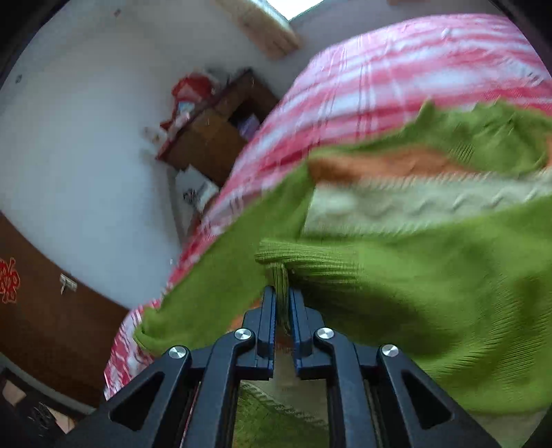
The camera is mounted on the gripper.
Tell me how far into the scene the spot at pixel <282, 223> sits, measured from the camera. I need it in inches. 7.5 inches
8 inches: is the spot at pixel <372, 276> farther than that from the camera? No
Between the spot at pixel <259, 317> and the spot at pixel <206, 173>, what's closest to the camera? The spot at pixel <259, 317>
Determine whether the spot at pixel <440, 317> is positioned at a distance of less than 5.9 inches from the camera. Yes
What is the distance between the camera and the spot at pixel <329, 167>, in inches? 6.8 inches
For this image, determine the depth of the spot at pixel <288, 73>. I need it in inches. 62.1 inches
